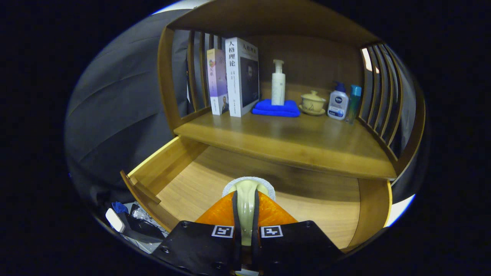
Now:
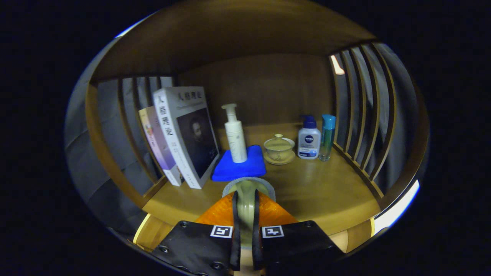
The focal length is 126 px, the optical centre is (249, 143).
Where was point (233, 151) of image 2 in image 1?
[274, 95]
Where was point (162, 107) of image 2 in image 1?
[232, 48]
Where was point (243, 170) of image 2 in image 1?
[280, 109]
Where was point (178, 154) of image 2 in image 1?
[234, 81]
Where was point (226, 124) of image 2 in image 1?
[273, 74]
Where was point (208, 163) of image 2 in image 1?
[250, 101]
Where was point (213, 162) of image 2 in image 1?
[255, 102]
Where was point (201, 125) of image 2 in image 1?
[253, 70]
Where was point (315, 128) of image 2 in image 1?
[344, 93]
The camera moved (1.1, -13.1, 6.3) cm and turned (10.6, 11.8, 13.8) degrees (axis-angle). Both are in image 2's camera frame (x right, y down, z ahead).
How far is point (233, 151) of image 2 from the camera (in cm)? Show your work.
In image 1: (274, 95)
Lens distortion: too large to triangulate
Estimated depth ≈ 33.2 cm
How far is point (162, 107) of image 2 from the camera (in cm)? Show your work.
In image 1: (232, 48)
Lens distortion: too large to triangulate
Estimated depth ≈ 18.6 cm
